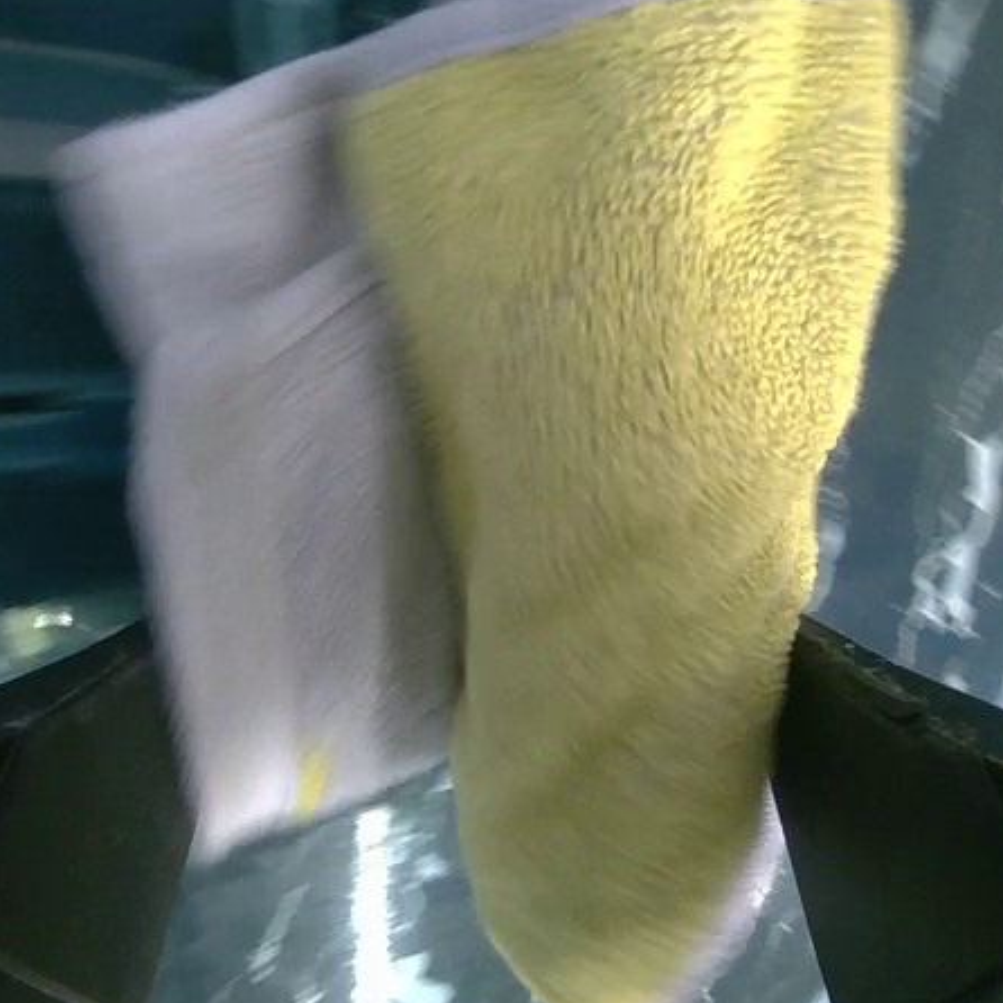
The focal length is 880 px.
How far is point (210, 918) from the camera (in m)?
0.192
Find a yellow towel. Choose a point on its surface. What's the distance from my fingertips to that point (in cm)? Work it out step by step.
Where the fingertips would meet: at (486, 608), depth ~ 14.9 cm
Yellow towel: at (633, 214), depth ~ 9.5 cm
Forward = object depth - fingertip depth = 9.5 - 14.9 = -5.4 cm
Right of the fingertips ~ 1.7 cm
Down from the fingertips ~ -5.0 cm
Straight-line distance = sqrt(forward**2 + right**2 + down**2) = sqrt((-5.4)**2 + 1.7**2 + (-5.0)**2) = 7.6 cm
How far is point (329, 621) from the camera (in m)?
0.121
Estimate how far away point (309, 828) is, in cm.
19.1
